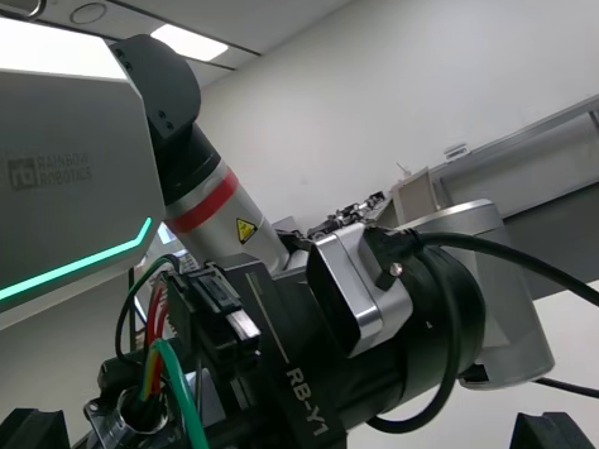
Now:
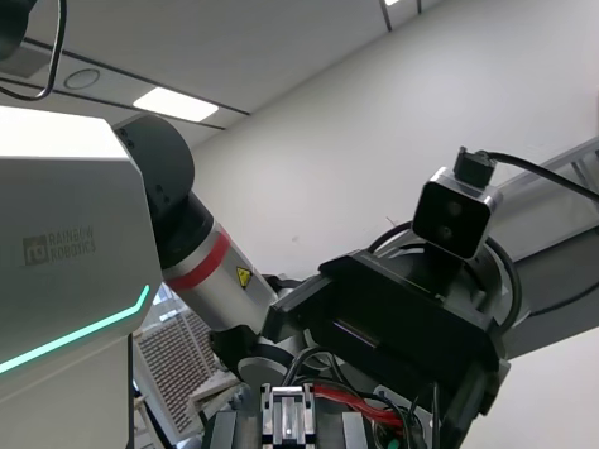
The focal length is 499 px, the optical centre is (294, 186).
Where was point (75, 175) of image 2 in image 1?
[66, 94]
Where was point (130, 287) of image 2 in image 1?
[131, 219]
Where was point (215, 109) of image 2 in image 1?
[225, 48]
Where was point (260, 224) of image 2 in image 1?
[269, 167]
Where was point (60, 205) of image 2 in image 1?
[50, 126]
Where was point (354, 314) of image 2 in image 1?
moved
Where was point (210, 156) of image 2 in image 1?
[219, 97]
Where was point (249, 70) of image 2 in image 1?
[260, 7]
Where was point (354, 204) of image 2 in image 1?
[364, 149]
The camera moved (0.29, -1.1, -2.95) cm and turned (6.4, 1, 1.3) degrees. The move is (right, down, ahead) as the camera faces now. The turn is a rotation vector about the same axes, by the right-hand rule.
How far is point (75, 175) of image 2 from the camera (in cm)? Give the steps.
Same point in image 1: (66, 94)
Lens distortion: small
With the camera's turn undone = (66, 94) rotated by (-6.4, -1, -1.3) degrees = (57, 155)
Disparity in y = 155 - 175 = -20 px
Pixels from centre = 155 - 186 = -31 px
Depth = (focal length × move down - pixels from centre × move ahead) / disparity = (499 × (-1.1) - (-31) × (-2.95)) / (-20) = (-548.9 - 91.45) / (-20) = -640.35 / (-20) = 32.0 cm
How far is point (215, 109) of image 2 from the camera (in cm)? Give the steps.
Same point in image 1: (225, 48)
Lens distortion: small
With the camera's turn undone = (225, 48) rotated by (-6.4, -1, -1.3) degrees = (215, 108)
Disparity in y = 108 - 109 = -1 px, too small to triangulate
Depth by eye ≈ 534.0 cm
